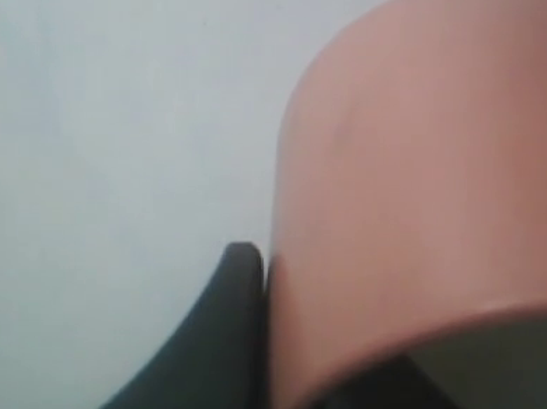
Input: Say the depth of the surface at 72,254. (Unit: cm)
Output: ~21.0cm
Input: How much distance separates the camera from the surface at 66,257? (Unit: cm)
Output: ~21.0cm
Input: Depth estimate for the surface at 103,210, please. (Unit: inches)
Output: ~8.1in
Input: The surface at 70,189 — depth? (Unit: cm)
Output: ~20.3cm
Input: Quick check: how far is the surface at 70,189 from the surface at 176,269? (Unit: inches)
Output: ~1.5in
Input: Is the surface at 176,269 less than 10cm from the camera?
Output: no
